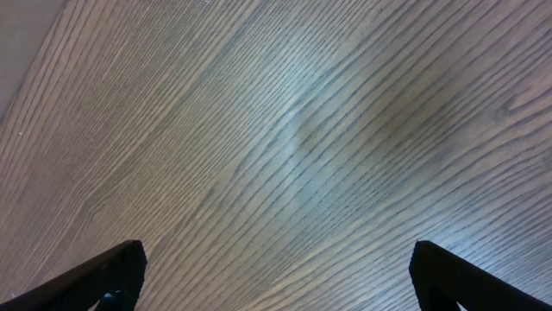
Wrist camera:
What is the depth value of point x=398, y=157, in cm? I'd say 24.6 cm.
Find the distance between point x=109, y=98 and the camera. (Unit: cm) Close to 31.1 cm.
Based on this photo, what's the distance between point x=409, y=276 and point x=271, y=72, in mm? About 233 mm apart.
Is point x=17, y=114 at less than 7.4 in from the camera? no
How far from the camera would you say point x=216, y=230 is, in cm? Looks like 31.0 cm.
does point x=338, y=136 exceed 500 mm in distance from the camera no
